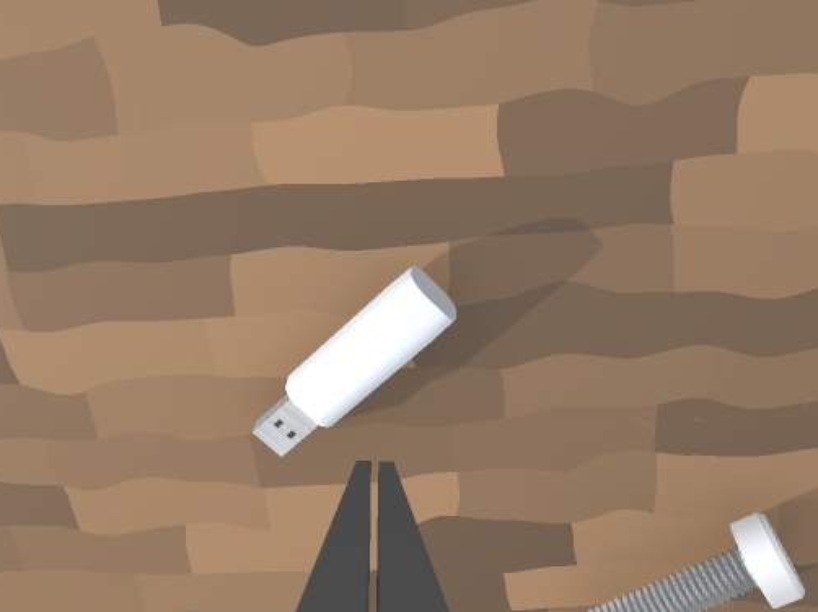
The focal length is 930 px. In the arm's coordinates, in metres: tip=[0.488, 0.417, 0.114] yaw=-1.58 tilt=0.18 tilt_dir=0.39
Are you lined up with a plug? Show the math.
Plug: pixel (357, 358)
Where the gripper would land: (393, 356)
Error right in the picture ~ -0.007 m
Error up in the picture ~ -0.001 m
Picture right, in the arm's axes = (cos(yaw), sin(yaw)) = (cos(-1.58), sin(-1.58)) = (-0.009, -1.000)
Picture up, in the arm's axes = (-sin(yaw), cos(yaw)) = (1.000, -0.009)
Move = error right * picture right + error up * picture up = -0.007 * (-0.009, -1.000) + (-0.001) * (1.000, -0.009) = (-0.001, 0.007) m
Target = tip + move = (0.488, 0.417) + (-0.001, 0.007) = (0.487, 0.424) m
Distance to move = sqrt((-0.001)**2 + 0.007**2) = 0.007 m
Lined up (within 0.02 m)? 0.007 < 0.02, so yes
